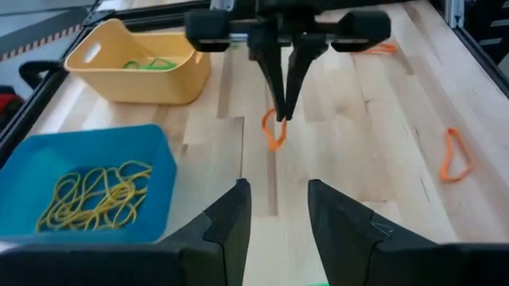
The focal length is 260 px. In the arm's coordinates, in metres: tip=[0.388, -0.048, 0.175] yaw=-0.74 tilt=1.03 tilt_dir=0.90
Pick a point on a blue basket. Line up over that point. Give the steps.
Blue basket: at (48, 155)
Going straight down, the gripper lands at: (286, 280)
Gap right in the image ≈ -0.298 m
Gap up in the image ≈ 0.142 m
Image right, in the arm's axes = (cos(yaw), sin(yaw)) = (cos(-0.74), sin(-0.74)) = (0.738, -0.674)
Image up, in the arm's axes = (-sin(yaw), cos(yaw)) = (0.674, 0.738)
Move = gap right × image right + gap up × image up = -0.298 × (0.738, -0.674) + 0.142 × (0.674, 0.738) = (-0.124, 0.306) m
Target = tip + move = (0.388, -0.048) + (-0.124, 0.306) = (0.264, 0.258) m
Distance to move = √((-0.124)² + 0.306²) = 0.330 m
Lined up before the move (within 0.02 m)? 0.330 ≥ 0.02, so no
